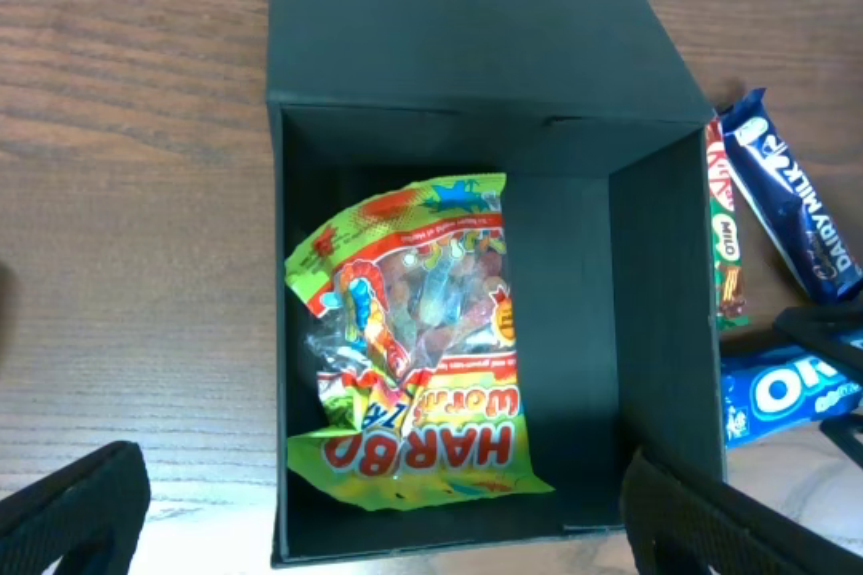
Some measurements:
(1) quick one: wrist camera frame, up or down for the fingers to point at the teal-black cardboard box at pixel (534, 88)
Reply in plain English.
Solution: For the jaws to point directly at the teal-black cardboard box, the camera frame direction is up.
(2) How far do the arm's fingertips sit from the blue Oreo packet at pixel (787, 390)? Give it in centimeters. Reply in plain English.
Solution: The blue Oreo packet at pixel (787, 390) lies roughly 29.4 centimetres from the fingertips.
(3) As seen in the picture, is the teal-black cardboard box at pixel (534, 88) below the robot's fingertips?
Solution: No.
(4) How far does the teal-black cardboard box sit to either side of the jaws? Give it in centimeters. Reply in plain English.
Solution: I need to move sideways to line up with the teal-black cardboard box, and the move is 6.8 centimetres right.
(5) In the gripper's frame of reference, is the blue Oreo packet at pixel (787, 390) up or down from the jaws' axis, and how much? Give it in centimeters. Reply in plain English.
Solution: The up/down offset of the blue Oreo packet at pixel (787, 390) from the tool axis, in gripper coordinates, is 10.3 centimetres down.
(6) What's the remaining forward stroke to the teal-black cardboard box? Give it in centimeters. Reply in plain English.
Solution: The approach depth from the fingertips to the teal-black cardboard box is about 17.4 centimetres.
